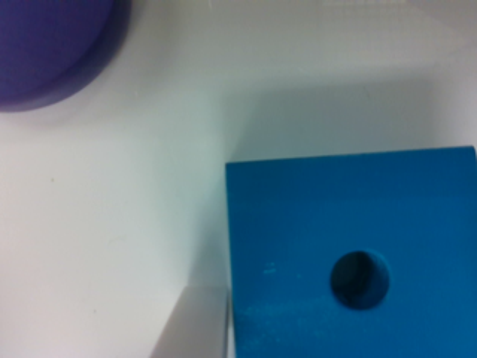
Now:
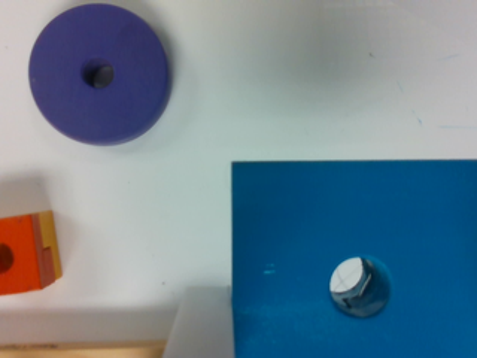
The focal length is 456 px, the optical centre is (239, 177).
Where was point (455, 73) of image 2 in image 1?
out of view
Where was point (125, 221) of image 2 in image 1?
[47, 249]
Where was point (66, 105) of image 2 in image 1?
out of view
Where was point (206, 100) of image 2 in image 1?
[193, 37]
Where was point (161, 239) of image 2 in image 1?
[112, 281]
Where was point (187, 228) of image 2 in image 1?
[157, 262]
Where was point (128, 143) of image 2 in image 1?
[55, 111]
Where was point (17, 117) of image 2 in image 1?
out of view
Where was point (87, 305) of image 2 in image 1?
out of view
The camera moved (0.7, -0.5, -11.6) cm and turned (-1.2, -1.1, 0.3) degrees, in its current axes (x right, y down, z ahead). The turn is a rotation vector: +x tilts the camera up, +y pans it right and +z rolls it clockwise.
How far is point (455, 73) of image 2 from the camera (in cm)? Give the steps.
Same point in image 1: out of view, so can't triangulate
Estimated depth: about 27.3 cm
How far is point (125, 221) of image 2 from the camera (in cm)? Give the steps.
Same point in image 1: (47, 249)
Lens distortion: small
Corrected for the turn = (47, 249) rotated by (1.2, 1.1, -0.3) degrees = (58, 240)
Disparity in x = 58 - 125 = -67 px
Pixels from centre = 58 - 239 = -181 px
Depth = (focal length * move right - pixels from centre * move ahead) / disparity = (456 * 0.7 - (-181) * (-11.6)) / (-67) = (319.2 - 2099.6) / (-67) = -1780.4 / (-67) = 26.6 cm
